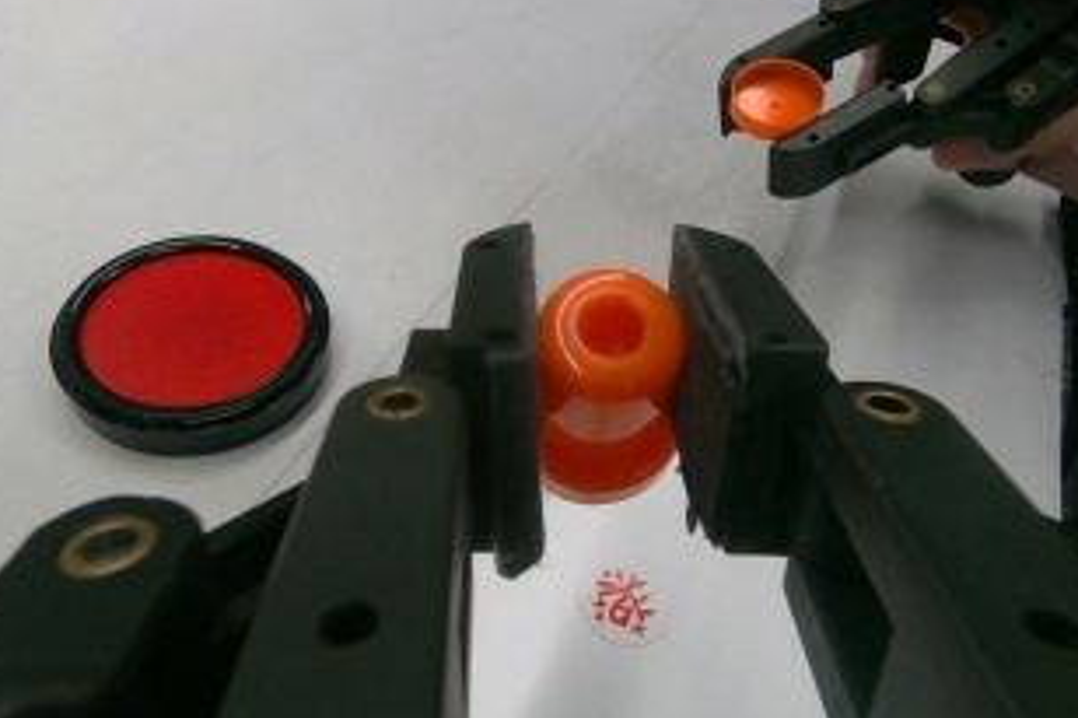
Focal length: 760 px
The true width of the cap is 27 mm.
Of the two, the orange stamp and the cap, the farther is the cap.
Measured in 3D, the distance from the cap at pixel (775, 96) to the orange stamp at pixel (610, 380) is 164 mm.
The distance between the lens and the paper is 174 mm.
